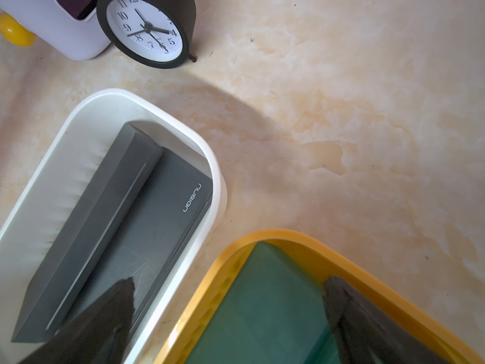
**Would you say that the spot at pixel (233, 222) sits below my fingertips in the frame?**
no

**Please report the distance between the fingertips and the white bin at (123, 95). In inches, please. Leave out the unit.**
6.5

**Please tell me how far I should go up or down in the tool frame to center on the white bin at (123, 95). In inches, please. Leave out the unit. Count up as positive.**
2.8

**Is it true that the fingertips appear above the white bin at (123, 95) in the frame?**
no

